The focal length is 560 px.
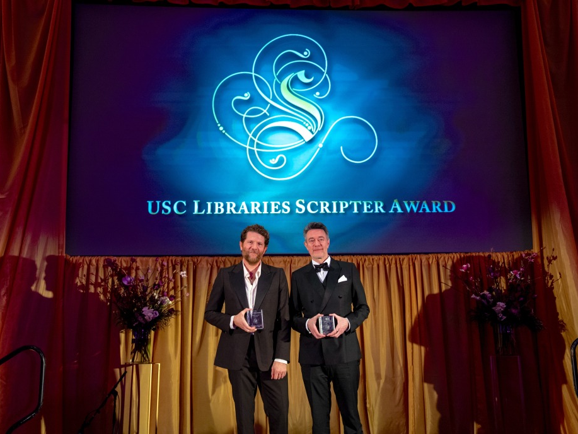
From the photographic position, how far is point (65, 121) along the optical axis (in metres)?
5.70

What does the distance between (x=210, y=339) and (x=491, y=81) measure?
13.6ft

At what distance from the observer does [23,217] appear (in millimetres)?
5379

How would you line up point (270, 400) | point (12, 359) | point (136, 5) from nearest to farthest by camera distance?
point (270, 400) → point (12, 359) → point (136, 5)

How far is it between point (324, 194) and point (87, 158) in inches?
98.6

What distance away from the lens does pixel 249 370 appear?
3857 mm

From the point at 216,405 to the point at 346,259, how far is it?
6.24 feet

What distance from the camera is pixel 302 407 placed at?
532 cm

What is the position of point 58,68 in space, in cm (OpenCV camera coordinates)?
(-240, -155, 578)

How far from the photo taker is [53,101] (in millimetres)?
5708

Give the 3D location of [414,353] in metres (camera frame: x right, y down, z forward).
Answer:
(1.23, 1.34, 5.47)

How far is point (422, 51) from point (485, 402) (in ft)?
12.3

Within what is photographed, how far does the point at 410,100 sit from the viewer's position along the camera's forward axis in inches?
239

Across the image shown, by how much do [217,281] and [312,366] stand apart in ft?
3.05

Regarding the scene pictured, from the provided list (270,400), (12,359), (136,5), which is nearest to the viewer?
(270,400)

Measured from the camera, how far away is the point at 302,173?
5.88m

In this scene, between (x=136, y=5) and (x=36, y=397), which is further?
(x=136, y=5)

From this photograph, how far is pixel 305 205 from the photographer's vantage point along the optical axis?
19.0 ft

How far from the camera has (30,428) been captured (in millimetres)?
5060

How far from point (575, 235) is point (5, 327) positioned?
18.6ft

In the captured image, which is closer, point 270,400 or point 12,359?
point 270,400

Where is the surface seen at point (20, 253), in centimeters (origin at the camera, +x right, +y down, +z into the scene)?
(-258, 35, 533)
